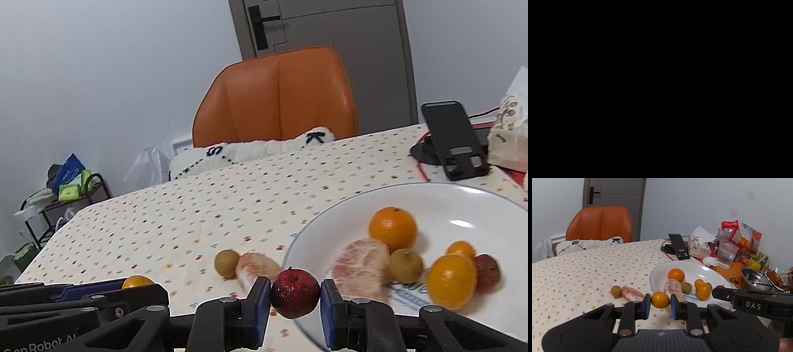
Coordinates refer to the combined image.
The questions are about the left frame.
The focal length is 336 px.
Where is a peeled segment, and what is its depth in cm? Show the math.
Position in the image: (362, 270)
Endpoints: (329, 269), (387, 270)
Size in pixels = sqrt((387 - 329)^2 + (270 - 269)^2) = 58 px
True size ≈ 4.3 cm
Distance from the camera = focal length * true size / size in pixels = 336 * 4.3 / 58 = 24.9 cm
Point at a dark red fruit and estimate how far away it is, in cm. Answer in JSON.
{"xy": [295, 293], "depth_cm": 12.6}
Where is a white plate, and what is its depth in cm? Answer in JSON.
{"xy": [526, 224], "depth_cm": 22.3}
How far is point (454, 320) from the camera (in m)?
0.080
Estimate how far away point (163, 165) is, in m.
1.620
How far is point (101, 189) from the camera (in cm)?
177.5
